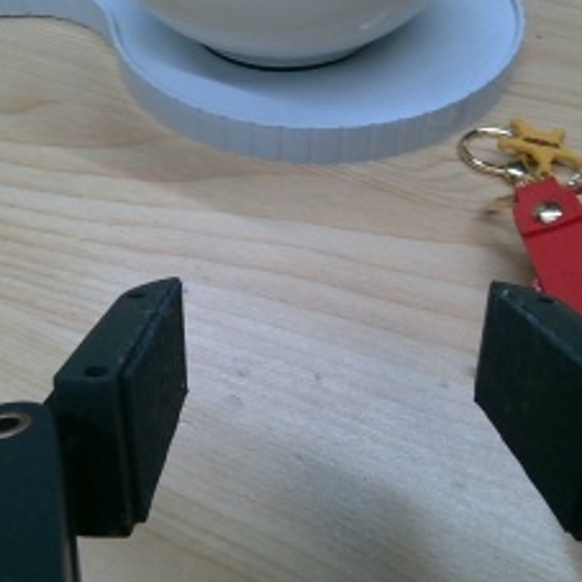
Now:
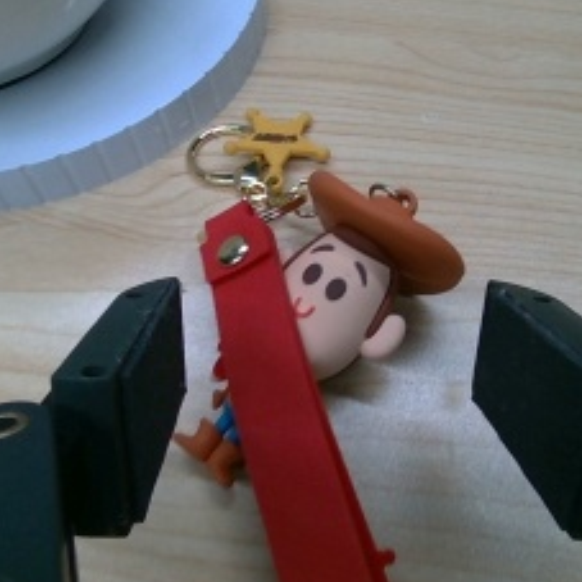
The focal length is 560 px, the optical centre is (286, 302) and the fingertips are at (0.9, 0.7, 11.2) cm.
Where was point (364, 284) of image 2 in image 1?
out of view
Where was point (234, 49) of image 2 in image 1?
[506, 69]
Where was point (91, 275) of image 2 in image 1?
[384, 223]
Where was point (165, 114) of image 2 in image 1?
[454, 108]
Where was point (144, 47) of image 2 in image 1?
[430, 55]
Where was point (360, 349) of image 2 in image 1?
out of view
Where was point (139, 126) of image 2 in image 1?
[434, 114]
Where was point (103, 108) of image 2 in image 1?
[403, 96]
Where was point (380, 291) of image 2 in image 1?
out of view
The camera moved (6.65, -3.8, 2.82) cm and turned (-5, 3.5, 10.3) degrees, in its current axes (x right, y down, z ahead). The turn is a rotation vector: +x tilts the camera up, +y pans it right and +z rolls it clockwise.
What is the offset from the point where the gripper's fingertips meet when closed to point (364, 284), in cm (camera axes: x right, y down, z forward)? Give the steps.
In image 1: out of view, so can't triangulate
Estimated depth ≈ 11.6 cm
Right of the camera = (x − centre x) × depth / focal length = (364 − 286) × 11.6 / 560 = 1.6 cm
Down from the camera = (y − centre y) × depth / focal length = (284 − 302) × 11.6 / 560 = -0.4 cm
From the fingertips = (right, down, depth) − fingertips = (1.6, -0.4, 11.6) − (0.9, 0.7, 11.2) = (0.7, -1.1, 0.4) cm
If I closed now, would that point be between the fingertips? maybe
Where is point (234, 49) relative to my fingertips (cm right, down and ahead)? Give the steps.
In image 1: (506, 69)
Lens distortion: small
Without the rotation = (506, 69) rotated by (5, -3.5, -10.3) degrees = (426, -19)
Shift in x = 426 − 234 = 192 px
Pixels from centre = 426 − 286 = 140 px
Depth = (focal length × move right − pixels from centre × move ahead) / shift = (560 × 6.65 − 140 × 2.82) / 192 = (3724 − 394.8) / 192 = 3329.2 / 192 = 17.3 cm
Right of the camera = (x − centre x) × depth / focal length = (234 − 286) × 17.3 / 560 = -1.6 cm
Down from the camera = (y − centre y) × depth / focal length = (49 − 302) × 17.3 / 560 = -7.8 cm
From the fingertips = (right, down, depth) − fingertips = (-1.6, -7.8, 17.3) − (0.9, 0.7, 11.2) = (-2.5, -8.5, 6.1) cm
If I closed now, would that point be between the fingertips? no
